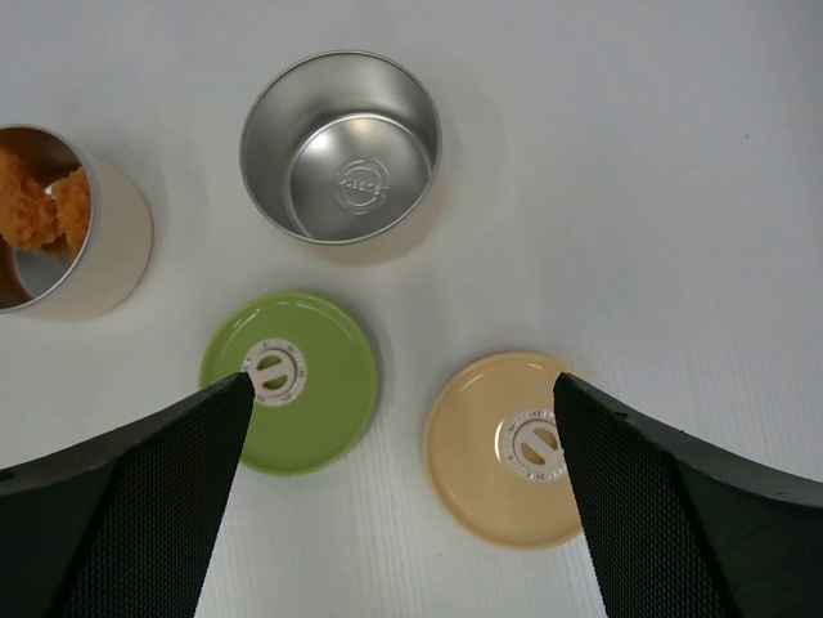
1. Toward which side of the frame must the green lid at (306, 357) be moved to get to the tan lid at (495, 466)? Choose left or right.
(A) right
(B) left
A
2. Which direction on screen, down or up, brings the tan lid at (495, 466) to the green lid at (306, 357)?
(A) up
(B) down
A
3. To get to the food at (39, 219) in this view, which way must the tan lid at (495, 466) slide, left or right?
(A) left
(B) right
A
